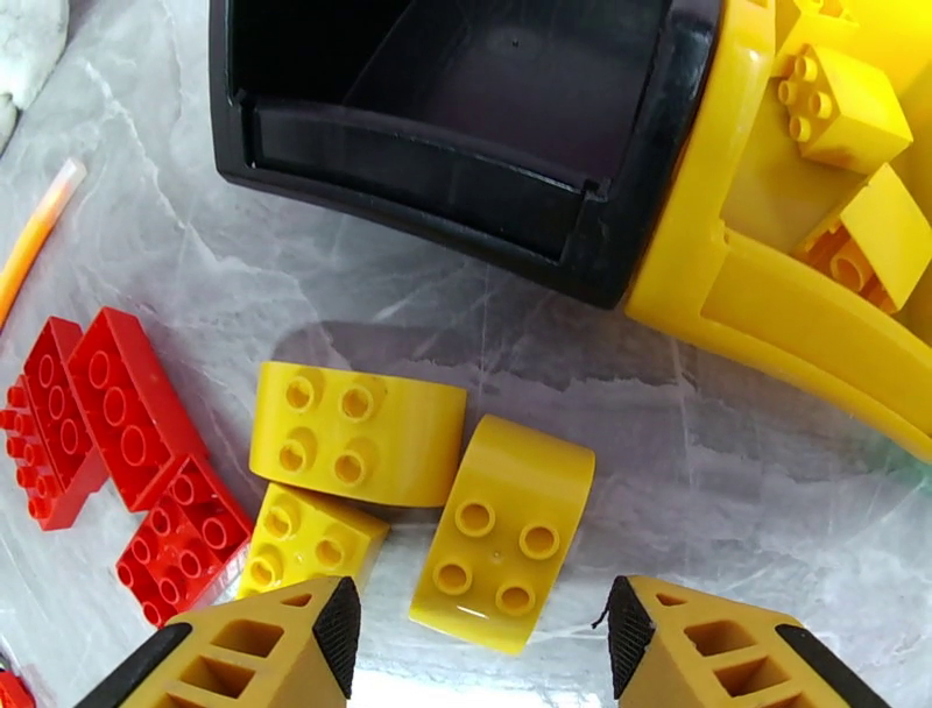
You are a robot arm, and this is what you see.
Camera-to-yellow brick @ (516, 504) range? Tell me briefly. It's 11.3 cm away.
How far to the side of the end effector does the yellow brick @ (516, 504) lie? Tell me briefly. 0.7 cm right, approximately.
